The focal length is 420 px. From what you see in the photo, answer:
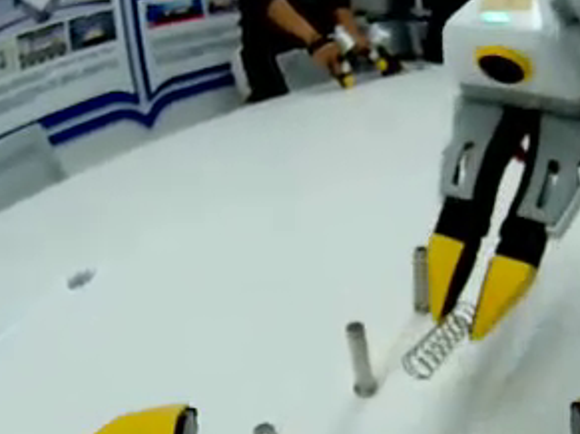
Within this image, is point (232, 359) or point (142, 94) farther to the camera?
point (142, 94)

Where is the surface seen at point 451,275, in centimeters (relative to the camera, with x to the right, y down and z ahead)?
(8.2, 3.1, 20.4)

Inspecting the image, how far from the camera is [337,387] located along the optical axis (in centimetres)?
27.4

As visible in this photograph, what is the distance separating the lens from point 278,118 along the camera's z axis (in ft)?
3.539

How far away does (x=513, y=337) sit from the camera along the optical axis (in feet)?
0.894

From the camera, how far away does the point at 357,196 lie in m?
0.552

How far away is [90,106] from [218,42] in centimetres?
88.5

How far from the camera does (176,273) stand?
455 millimetres

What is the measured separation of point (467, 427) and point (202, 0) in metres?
2.565

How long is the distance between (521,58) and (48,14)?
7.337 ft

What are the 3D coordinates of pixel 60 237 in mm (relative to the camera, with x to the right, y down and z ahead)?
(-377, 34, 616)

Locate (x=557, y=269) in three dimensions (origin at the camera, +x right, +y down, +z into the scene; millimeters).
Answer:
(240, 50, 326)

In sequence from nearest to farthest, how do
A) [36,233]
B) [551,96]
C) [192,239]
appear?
[551,96] < [192,239] < [36,233]

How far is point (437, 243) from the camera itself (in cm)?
21.1

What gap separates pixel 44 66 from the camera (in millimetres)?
1758

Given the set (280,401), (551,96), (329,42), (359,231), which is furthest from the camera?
(329,42)

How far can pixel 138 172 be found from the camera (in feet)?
2.832

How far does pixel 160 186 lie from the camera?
2.420 feet

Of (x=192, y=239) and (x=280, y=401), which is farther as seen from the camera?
(x=192, y=239)

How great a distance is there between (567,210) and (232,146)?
0.781 meters

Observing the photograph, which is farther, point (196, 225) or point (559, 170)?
point (196, 225)

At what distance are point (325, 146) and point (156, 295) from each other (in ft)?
1.520

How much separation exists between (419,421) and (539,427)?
0.076 metres
